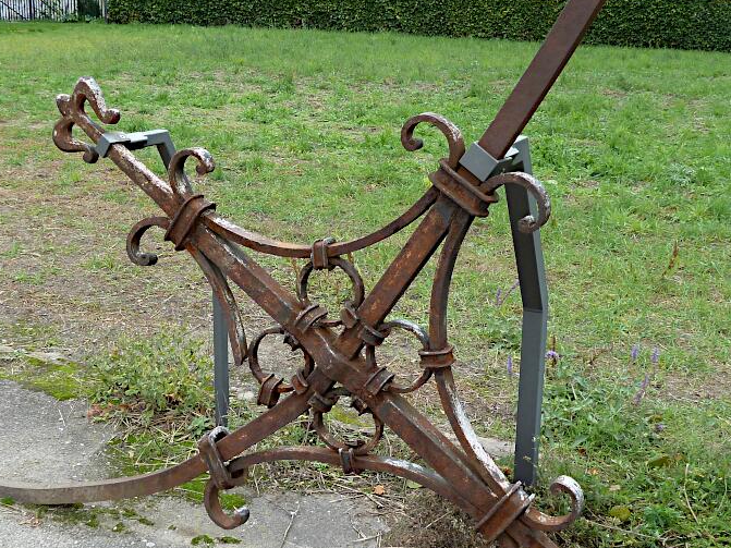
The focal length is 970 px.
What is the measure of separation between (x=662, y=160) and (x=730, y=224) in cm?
181

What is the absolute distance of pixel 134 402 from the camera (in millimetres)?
3348

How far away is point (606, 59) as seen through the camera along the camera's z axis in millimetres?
16157

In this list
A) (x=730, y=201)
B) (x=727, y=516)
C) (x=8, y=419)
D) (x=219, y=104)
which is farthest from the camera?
(x=219, y=104)

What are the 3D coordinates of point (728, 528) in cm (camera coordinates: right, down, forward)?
(96, 68, 268)

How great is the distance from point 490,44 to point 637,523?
702 inches

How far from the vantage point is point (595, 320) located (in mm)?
4386

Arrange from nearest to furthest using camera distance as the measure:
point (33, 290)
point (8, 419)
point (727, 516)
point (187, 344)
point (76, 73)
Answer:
1. point (727, 516)
2. point (8, 419)
3. point (187, 344)
4. point (33, 290)
5. point (76, 73)

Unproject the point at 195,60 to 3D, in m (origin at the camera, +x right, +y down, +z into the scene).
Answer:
(-2.62, -3.29, 14.80)

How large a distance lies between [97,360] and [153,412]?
53cm

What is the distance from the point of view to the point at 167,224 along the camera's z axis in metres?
2.36

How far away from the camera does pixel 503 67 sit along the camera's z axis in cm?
1464

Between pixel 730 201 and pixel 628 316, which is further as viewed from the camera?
pixel 730 201

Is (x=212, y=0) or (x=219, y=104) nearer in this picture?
(x=219, y=104)

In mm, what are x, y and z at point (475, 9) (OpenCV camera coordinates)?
(2458, -5960, 21993)

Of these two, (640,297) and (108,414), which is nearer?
(108,414)

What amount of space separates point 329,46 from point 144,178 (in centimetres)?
1577

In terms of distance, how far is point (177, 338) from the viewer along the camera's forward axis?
12.8 ft

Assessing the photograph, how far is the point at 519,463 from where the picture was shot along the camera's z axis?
8.56 ft

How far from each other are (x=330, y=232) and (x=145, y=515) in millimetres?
3089

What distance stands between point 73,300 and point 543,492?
265 cm

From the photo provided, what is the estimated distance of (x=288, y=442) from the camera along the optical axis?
314cm

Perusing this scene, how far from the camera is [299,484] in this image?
2.95m
